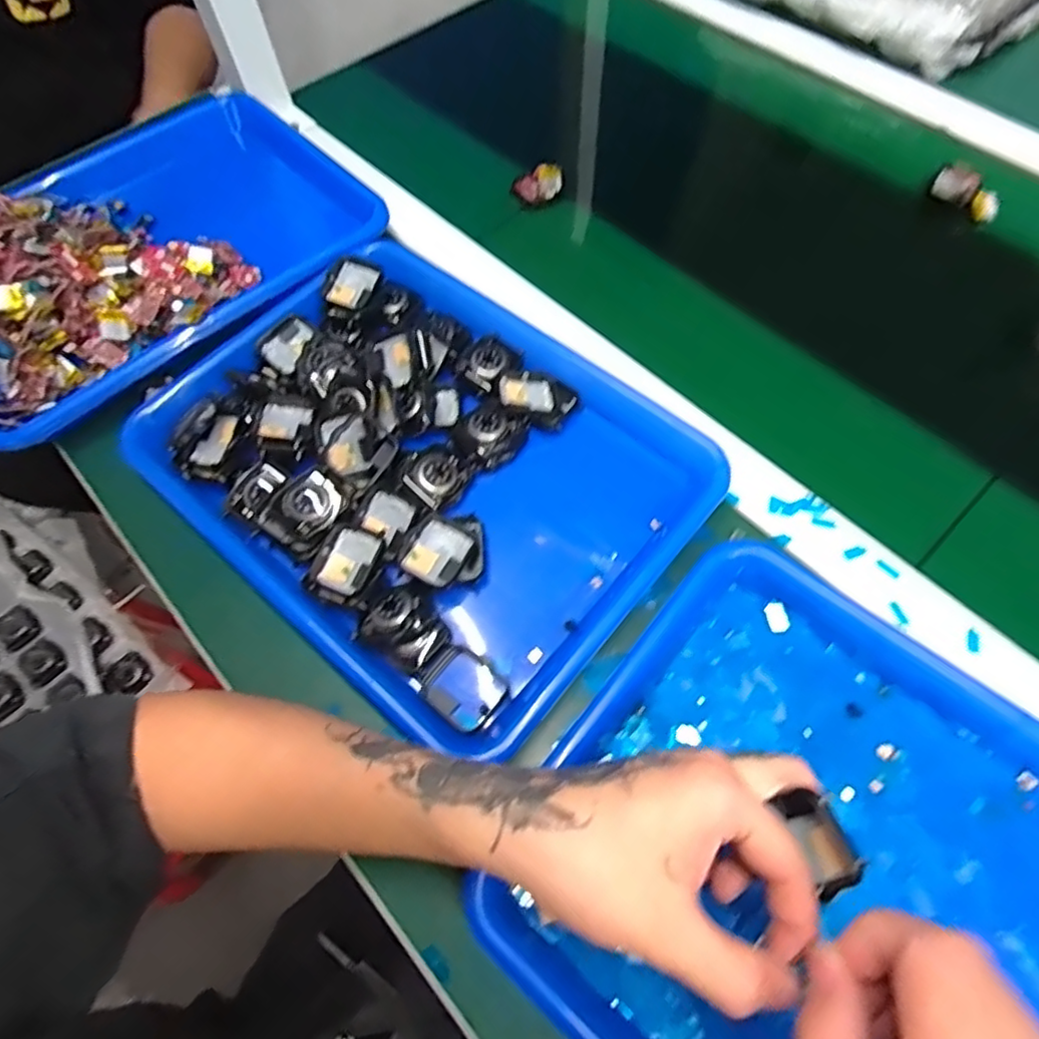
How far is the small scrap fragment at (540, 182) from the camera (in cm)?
54.0
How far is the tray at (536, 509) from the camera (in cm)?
42.4
